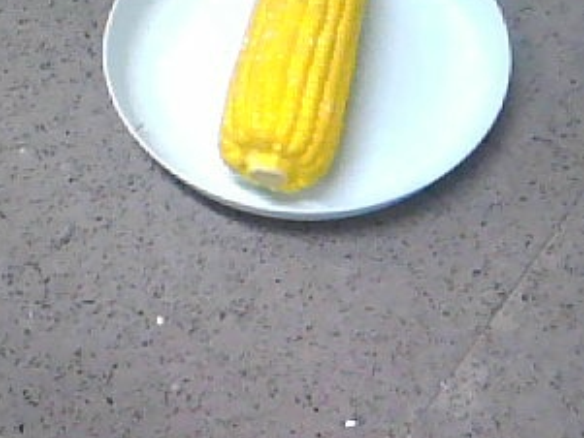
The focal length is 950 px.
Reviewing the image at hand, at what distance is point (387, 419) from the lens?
369 millimetres

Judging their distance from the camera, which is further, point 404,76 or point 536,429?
point 404,76

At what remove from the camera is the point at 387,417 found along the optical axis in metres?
0.369

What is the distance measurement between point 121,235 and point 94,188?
0.090 feet

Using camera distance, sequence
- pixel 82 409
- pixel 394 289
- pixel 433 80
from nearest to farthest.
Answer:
pixel 82 409
pixel 394 289
pixel 433 80

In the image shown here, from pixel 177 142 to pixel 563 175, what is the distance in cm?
17.3

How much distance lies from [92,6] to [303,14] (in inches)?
4.87

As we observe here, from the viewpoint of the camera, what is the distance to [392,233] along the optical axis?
1.360 ft

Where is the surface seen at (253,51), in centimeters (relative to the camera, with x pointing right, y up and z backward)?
(-1.6, 7.0, -40.8)

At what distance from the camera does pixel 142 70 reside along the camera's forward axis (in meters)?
0.448

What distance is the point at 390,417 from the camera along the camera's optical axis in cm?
36.9

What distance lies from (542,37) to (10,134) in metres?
0.257

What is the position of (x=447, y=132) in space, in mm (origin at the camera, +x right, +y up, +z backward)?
(69, 38, -432)

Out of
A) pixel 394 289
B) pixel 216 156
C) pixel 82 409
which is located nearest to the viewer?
pixel 82 409

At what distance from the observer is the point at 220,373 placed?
0.377 metres

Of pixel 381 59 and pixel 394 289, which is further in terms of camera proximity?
pixel 381 59

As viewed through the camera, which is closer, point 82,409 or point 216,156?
point 82,409

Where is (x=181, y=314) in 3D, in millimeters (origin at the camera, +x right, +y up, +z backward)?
(-46, -39, -390)

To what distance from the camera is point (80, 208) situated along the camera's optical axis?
41.5 cm

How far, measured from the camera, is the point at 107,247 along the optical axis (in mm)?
406

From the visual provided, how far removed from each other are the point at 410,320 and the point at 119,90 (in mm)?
165

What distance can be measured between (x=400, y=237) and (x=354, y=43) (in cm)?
8.7

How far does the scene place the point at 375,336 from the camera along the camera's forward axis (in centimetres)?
38.8
